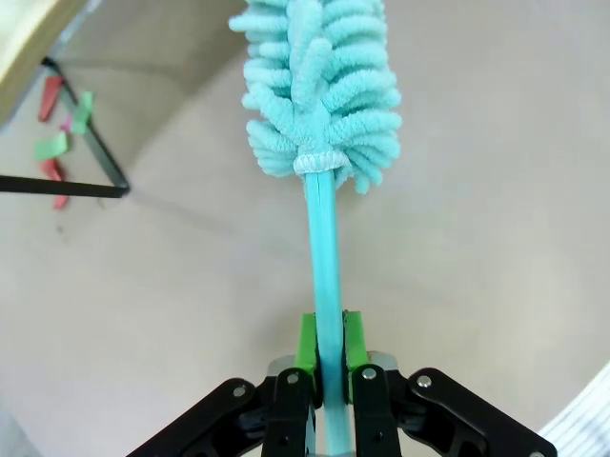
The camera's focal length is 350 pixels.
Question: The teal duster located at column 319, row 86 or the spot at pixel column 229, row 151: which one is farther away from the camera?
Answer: the spot at pixel column 229, row 151

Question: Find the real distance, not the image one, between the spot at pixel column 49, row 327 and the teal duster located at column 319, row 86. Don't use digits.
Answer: thirty-five centimetres

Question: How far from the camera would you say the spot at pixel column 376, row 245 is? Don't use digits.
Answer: twenty-three centimetres

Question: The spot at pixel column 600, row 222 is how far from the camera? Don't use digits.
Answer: twenty-one centimetres

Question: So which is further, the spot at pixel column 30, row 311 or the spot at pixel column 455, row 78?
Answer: the spot at pixel column 30, row 311

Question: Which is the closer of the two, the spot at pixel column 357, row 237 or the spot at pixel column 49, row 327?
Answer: the spot at pixel column 357, row 237

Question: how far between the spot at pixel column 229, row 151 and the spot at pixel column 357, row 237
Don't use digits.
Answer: eleven centimetres

